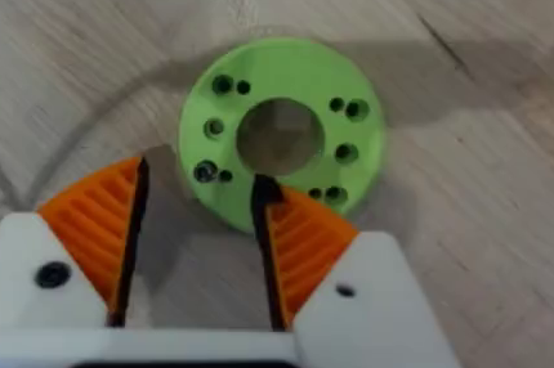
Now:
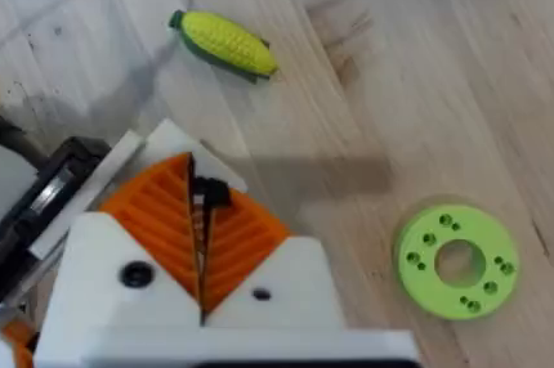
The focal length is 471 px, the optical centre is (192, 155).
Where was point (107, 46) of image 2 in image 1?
out of view
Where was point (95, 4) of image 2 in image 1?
out of view
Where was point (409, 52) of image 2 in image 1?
out of view
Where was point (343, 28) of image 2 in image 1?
out of view
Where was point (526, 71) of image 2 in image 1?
out of view
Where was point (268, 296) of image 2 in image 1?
on the gripper
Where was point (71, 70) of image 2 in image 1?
out of view
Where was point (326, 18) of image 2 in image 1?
out of view
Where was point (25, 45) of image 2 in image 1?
out of view
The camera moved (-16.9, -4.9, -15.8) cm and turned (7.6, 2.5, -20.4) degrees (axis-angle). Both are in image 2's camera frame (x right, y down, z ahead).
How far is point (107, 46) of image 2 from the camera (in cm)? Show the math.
In image 1: out of view, so can't triangulate
Estimated depth ≈ 40.7 cm
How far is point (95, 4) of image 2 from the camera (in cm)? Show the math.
In image 1: out of view, so can't triangulate
Estimated depth ≈ 40.9 cm
